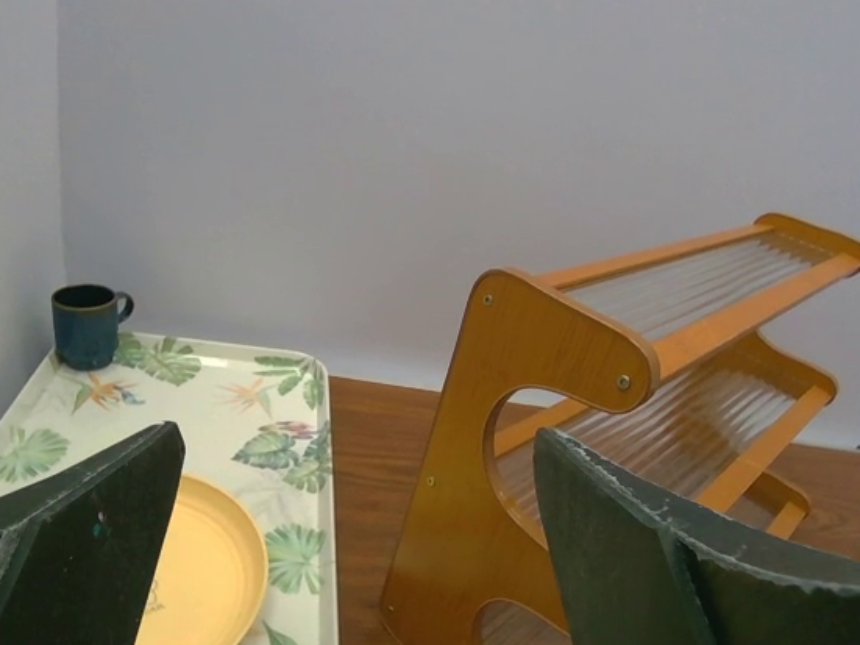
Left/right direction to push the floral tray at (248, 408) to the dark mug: left.
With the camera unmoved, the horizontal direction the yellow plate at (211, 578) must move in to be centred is right.
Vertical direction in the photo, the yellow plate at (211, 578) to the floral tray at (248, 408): up.
